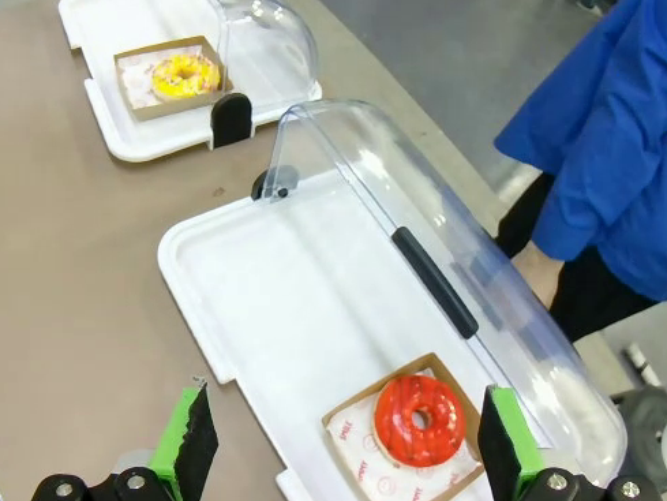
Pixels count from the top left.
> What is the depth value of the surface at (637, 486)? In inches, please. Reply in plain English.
The surface at (637, 486) lies at roughly 3.1 in from the camera.
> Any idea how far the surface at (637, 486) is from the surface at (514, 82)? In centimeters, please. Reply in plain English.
From the surface at (637, 486) to the surface at (514, 82) it is 270.4 cm.
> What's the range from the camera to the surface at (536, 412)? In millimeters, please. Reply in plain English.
Along the camera's viewing axis, the surface at (536, 412) is 315 mm out.
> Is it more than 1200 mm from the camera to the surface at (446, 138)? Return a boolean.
True
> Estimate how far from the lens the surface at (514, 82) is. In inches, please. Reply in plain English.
Seen from the camera, the surface at (514, 82) lies at a depth of 96.0 in.
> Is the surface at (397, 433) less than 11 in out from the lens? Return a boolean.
False
